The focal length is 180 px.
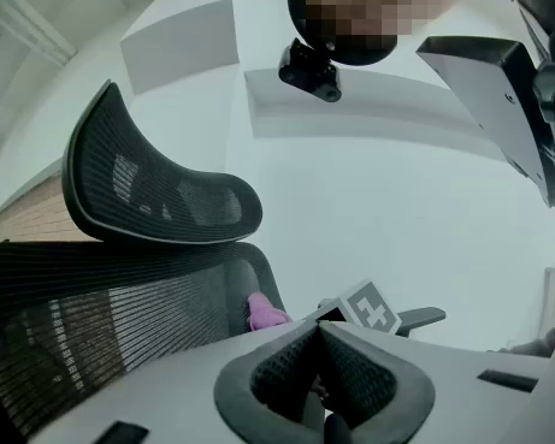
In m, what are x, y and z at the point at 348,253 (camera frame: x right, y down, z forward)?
(0.214, 0.095, 0.517)

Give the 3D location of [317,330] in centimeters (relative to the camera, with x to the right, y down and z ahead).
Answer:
(2.1, 6.2, 9.1)

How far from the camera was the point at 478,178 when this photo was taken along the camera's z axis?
455mm

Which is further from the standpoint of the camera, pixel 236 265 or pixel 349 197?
pixel 349 197

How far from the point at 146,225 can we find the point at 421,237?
67.7 cm

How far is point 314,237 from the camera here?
1.769 feet

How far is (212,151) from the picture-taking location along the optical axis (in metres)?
0.416

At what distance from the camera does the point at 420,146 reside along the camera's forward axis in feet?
1.676

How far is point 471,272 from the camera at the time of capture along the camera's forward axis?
42.7cm

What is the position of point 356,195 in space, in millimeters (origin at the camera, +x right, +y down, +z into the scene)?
(247, -87, 532)

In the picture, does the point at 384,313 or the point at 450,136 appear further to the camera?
the point at 450,136

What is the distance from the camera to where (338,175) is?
0.547 metres

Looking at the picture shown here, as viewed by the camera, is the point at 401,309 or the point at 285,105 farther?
the point at 285,105

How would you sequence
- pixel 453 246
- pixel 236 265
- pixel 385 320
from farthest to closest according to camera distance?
pixel 453 246 → pixel 236 265 → pixel 385 320

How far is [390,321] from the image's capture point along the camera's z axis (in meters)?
0.139

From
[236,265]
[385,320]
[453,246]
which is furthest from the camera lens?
[453,246]

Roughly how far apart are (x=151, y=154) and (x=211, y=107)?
1.206 ft

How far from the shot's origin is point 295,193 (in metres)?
0.563

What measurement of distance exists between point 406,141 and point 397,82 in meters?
0.207

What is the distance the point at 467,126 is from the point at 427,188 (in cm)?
42.5

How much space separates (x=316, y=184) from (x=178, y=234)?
1.472 feet

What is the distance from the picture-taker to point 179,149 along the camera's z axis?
0.435 metres

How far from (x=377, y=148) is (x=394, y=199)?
0.607 ft
